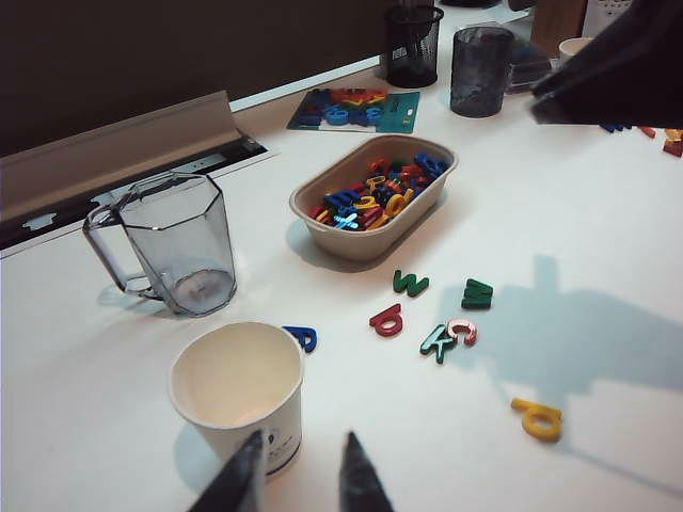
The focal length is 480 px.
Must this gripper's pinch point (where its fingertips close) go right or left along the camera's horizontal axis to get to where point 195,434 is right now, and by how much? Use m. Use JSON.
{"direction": "left", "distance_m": 0.098}

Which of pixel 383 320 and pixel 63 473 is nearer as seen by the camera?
pixel 63 473

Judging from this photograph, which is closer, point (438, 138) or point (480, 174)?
point (480, 174)

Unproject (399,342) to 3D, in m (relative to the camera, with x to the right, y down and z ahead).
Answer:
(0.039, 0.068, 0.386)

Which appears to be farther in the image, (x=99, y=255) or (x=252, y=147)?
(x=252, y=147)

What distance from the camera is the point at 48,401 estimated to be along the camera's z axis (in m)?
0.363

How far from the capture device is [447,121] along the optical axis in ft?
2.218

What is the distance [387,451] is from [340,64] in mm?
654

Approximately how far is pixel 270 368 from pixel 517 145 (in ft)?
1.486

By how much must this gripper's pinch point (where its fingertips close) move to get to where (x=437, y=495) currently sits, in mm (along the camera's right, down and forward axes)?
(62, 107, 201)

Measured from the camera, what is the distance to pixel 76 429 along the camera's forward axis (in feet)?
1.131

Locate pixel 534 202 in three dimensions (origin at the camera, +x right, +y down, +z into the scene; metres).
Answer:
(0.196, -0.059, 0.519)

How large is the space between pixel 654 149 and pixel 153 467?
0.621 m

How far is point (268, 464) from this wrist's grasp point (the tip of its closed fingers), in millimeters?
219

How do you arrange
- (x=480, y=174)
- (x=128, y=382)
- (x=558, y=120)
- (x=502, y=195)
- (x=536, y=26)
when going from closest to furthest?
(x=558, y=120) → (x=128, y=382) → (x=502, y=195) → (x=480, y=174) → (x=536, y=26)

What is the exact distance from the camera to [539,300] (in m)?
0.412

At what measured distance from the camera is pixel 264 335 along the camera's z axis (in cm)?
29.6

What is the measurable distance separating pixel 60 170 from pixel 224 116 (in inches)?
8.46

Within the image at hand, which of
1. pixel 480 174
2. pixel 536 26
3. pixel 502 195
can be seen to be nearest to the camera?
pixel 502 195

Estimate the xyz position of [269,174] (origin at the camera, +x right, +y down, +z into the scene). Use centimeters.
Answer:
(-10.0, -10.2, 59.5)

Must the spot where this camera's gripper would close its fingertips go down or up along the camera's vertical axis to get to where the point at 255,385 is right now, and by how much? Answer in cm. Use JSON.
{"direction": "down", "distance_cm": 4.7}

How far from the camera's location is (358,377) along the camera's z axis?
36.4cm

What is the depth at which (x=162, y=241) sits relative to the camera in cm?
35.6

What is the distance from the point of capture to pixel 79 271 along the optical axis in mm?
476

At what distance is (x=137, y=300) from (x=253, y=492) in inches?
15.65

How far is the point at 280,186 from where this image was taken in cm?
57.4

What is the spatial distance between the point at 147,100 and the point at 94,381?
410mm
